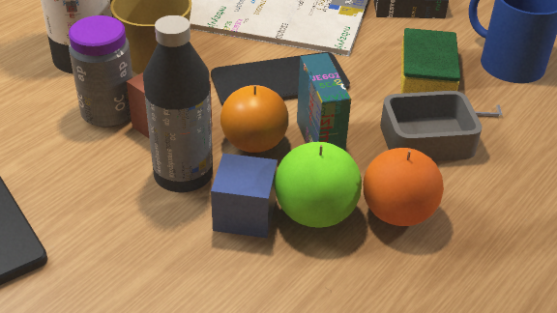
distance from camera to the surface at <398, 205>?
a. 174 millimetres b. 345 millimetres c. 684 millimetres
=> c.
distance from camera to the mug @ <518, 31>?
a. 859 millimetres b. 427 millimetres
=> a.
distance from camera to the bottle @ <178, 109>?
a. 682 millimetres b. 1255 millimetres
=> a.
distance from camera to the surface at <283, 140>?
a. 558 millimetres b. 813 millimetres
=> b.
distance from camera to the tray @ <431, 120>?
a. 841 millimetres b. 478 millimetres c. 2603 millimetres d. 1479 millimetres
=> a.
